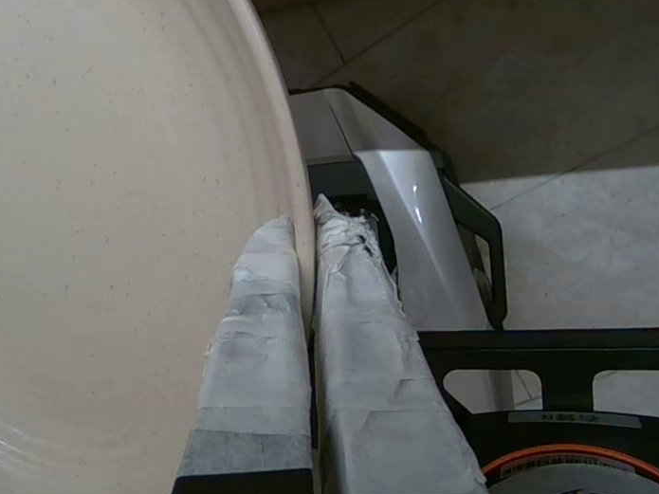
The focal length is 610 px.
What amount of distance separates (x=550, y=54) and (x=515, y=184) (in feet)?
0.69

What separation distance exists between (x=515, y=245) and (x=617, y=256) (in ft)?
0.52

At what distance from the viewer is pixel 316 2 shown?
3.474 ft

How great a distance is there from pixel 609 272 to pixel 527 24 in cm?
43.0

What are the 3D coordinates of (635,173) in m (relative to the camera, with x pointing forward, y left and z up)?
(1.015, -0.479, 0.114)

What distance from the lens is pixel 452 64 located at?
41.15 inches

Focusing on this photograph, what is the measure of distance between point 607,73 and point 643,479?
0.91 meters

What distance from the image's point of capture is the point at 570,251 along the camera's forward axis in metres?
1.07

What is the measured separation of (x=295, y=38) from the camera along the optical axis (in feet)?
3.62

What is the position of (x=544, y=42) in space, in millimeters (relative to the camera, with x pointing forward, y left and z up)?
(1000, -334, 321)

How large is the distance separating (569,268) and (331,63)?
54.7 centimetres

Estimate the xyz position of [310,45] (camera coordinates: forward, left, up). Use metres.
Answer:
(1.099, 0.037, 0.361)

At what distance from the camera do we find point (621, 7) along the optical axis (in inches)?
37.74

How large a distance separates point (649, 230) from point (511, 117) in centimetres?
28.5

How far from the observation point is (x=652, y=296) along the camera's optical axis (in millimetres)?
1059

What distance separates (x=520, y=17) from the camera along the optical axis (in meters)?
1.00

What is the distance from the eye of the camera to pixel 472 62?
1.03 m

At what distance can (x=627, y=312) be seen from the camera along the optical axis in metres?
1.08
